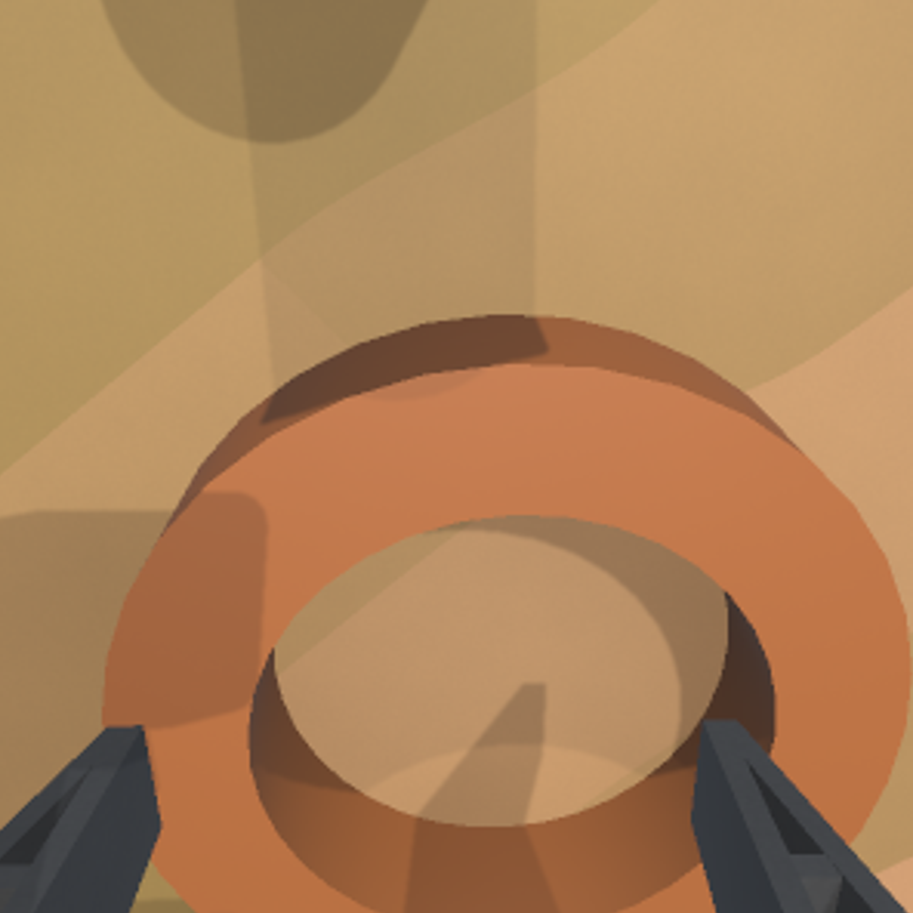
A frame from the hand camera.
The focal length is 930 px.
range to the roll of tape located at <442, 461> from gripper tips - 1.5 inches
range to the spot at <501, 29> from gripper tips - 3.5 inches
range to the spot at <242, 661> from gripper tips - 1.3 inches
